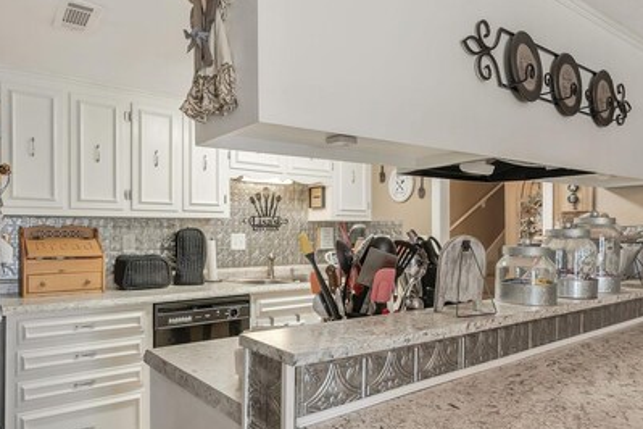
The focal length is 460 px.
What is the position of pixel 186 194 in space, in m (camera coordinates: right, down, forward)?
(-0.95, -0.14, 3.15)

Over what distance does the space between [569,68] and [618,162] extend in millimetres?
604

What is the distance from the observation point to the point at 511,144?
61.1 inches

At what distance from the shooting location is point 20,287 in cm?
255

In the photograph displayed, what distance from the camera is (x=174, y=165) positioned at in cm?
311

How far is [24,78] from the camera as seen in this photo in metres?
2.59

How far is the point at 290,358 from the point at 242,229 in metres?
2.97

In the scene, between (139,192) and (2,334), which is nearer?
(2,334)

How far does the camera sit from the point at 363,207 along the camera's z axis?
13.4 ft

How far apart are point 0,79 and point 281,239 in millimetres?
2247

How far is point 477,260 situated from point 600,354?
0.55 m

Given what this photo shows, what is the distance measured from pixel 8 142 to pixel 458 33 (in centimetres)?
243

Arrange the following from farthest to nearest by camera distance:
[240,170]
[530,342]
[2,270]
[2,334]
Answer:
[240,170], [2,270], [2,334], [530,342]

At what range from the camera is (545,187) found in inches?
127

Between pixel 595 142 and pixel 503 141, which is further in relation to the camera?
pixel 595 142

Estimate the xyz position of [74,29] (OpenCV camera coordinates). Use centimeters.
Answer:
(-117, -87, 214)

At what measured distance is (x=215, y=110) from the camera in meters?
0.99

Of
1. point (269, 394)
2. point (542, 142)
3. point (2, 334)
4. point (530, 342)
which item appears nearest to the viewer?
point (269, 394)

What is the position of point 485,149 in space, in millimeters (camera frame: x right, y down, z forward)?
(500, -197, 1455)

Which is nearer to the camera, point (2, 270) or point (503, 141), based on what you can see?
point (503, 141)

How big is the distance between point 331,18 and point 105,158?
7.35ft

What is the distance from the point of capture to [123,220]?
309 centimetres

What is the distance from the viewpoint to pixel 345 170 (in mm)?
3980
